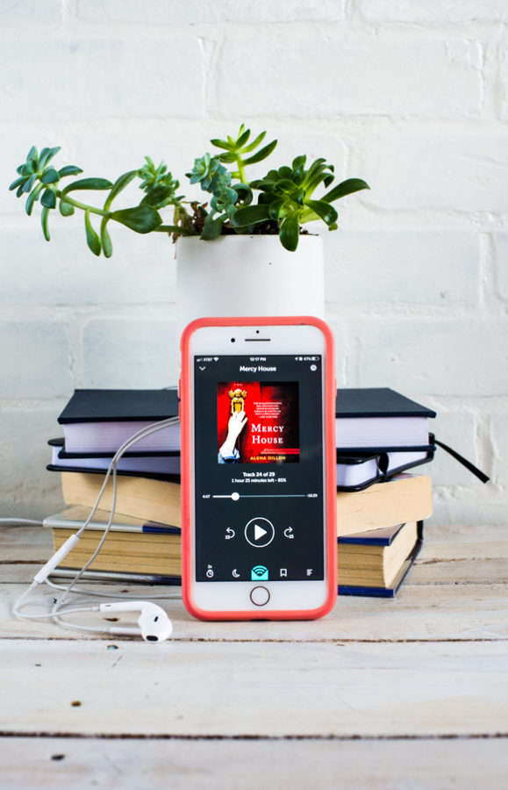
the tan book at (167, 499) z distance from camera (cm): 63.9
depth at the black hardcover book at (118, 420) (cm): 63.9
the blue book at (378, 559) range from camera (cm): 61.7
the white ceramic planter at (248, 277) depth value (cm): 64.4
camera depth of the iphone at (259, 470) (cm): 59.8
range to the red phone case at (327, 479) (cm): 59.7
